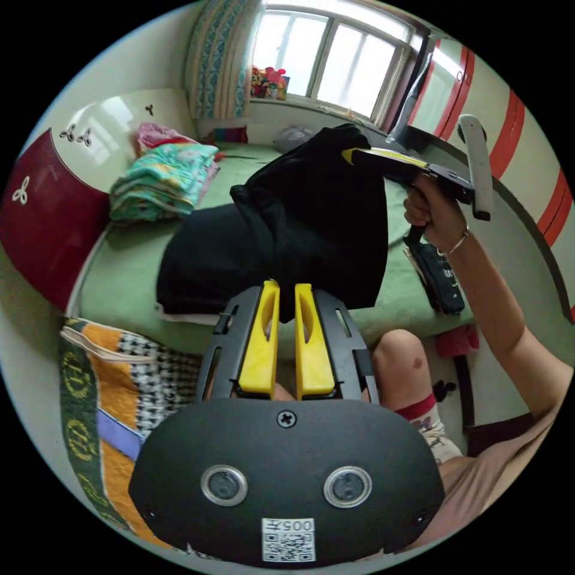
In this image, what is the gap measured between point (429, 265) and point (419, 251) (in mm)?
85

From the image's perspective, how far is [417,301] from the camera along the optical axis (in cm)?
62.0

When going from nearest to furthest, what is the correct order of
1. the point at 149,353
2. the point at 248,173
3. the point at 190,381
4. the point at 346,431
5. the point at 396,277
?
the point at 346,431
the point at 149,353
the point at 190,381
the point at 396,277
the point at 248,173

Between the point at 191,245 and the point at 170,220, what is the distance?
0.358 metres

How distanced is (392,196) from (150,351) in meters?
1.876

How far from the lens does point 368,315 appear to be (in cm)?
55.4

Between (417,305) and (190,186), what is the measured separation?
1.111 m

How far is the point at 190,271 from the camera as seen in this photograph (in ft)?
1.251

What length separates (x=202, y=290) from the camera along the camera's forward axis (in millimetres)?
393

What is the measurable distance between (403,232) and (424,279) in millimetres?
342

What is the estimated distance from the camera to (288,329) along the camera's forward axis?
1.610 ft

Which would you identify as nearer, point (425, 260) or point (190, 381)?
point (190, 381)

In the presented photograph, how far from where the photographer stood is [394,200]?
1.155 metres

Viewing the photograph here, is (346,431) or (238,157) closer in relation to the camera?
(346,431)

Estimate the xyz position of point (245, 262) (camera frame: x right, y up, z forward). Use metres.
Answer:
(-0.129, 0.085, 0.468)

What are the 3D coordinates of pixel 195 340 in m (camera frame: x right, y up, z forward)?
(-0.273, -0.140, 0.424)

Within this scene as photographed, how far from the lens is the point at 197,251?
0.408 metres

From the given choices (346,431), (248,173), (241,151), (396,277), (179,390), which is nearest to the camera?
(346,431)

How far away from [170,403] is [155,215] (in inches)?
27.48

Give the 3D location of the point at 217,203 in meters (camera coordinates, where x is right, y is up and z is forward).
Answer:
(-0.360, 0.432, 0.709)

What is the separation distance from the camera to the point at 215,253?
1.416 feet

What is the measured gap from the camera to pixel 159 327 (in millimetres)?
390

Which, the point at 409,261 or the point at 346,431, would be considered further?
the point at 409,261
